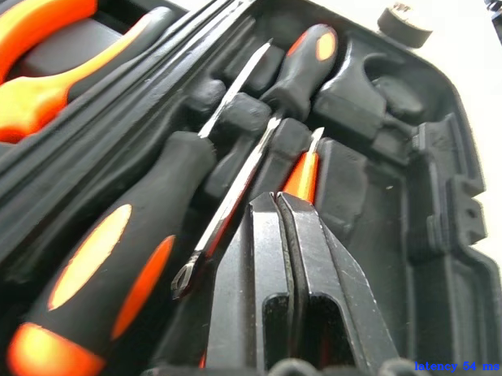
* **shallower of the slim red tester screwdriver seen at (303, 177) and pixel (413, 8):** the slim red tester screwdriver seen at (303, 177)
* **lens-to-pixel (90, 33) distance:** 13.7 cm
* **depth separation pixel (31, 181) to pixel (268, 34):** 10.5 cm
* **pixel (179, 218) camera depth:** 9.8 cm
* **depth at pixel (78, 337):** 7.0 cm
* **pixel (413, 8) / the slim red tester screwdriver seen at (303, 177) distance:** 29.1 cm
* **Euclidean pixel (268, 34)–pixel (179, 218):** 14.0 cm
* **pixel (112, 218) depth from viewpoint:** 8.7 cm
